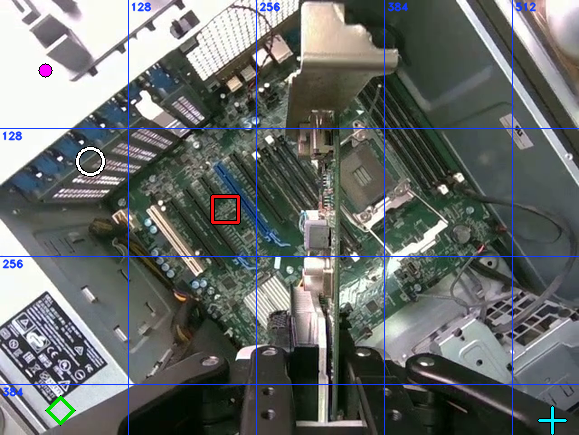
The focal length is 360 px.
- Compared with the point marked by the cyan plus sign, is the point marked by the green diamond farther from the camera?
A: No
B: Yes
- B
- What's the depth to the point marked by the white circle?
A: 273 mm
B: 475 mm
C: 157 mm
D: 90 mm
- A
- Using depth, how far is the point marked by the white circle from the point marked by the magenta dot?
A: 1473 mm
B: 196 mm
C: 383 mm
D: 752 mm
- B
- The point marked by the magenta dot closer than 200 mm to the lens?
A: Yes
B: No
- B
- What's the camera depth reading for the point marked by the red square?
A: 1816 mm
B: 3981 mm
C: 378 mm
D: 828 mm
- C
